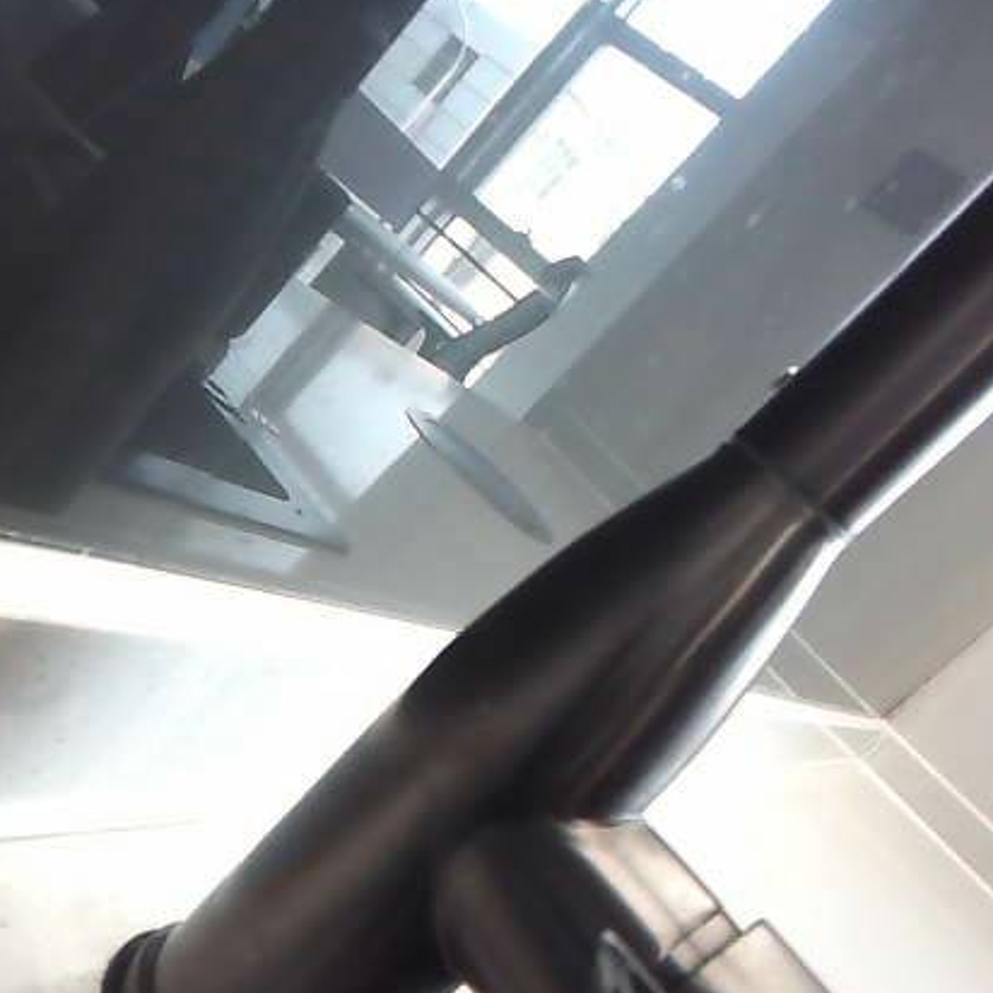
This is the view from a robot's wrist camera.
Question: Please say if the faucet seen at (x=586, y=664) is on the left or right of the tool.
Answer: Right.

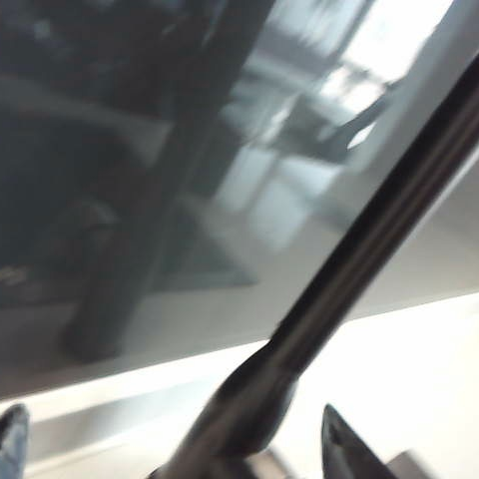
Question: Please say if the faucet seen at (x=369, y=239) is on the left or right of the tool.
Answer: Right.

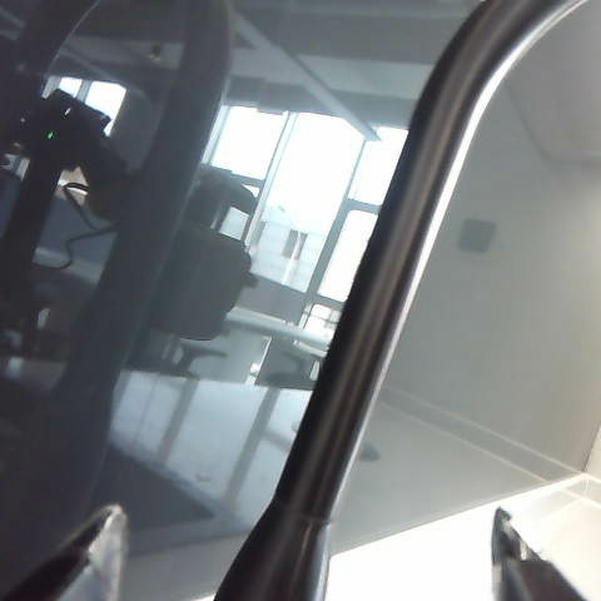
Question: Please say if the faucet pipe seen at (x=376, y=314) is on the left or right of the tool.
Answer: Right.

